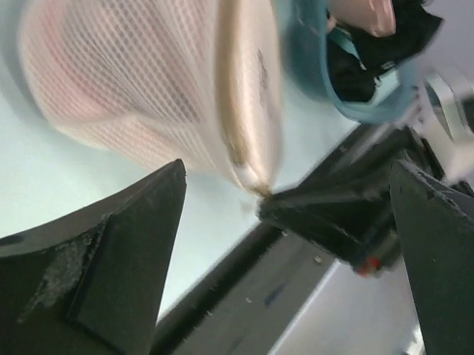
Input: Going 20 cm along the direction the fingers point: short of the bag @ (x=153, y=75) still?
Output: no
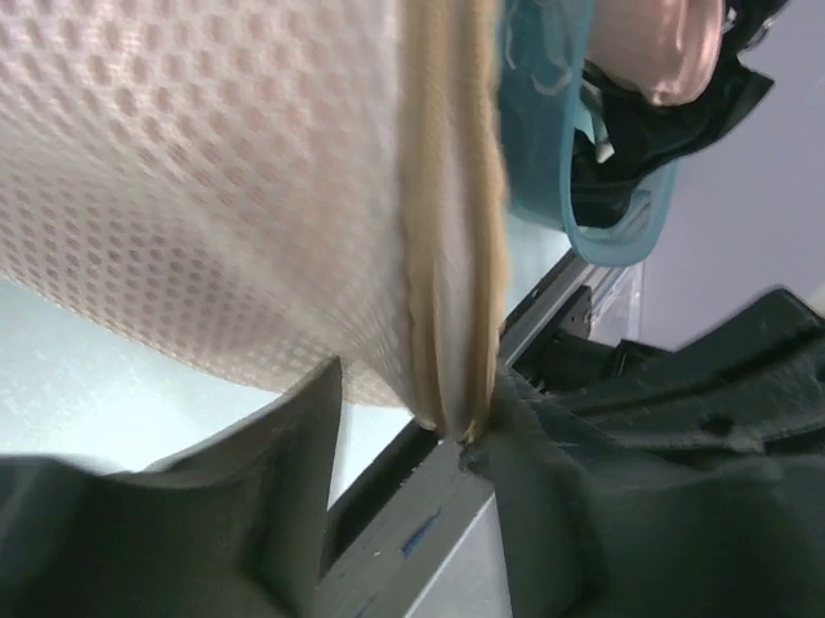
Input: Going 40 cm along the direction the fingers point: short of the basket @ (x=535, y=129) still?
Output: no
